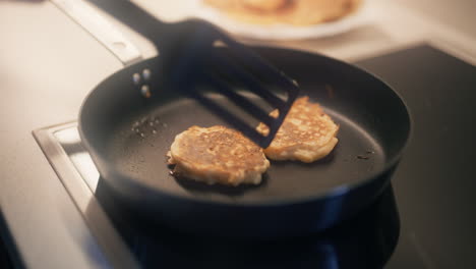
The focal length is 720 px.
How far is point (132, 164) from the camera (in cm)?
61.6
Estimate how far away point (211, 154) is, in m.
0.62
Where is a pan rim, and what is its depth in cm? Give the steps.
Location: (271, 202)
Edge pixels: (94, 156), (408, 144)
Apparent size = sqrt((408 - 94)**2 + (156 - 144)**2) = 314 px
True size ~ 22.2 cm
Distance = focal length * true size / apparent size = 720 * 22.2 / 314 = 50.9 cm
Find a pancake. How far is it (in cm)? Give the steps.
Location: (217, 156)
Edge pixels: (170, 148), (269, 165)
Apparent size = sqrt((269 - 170)**2 + (165 - 148)**2) = 100 px
True size ~ 8.5 cm
Distance = focal length * true size / apparent size = 720 * 8.5 / 100 = 61.2 cm
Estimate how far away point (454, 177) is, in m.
0.63
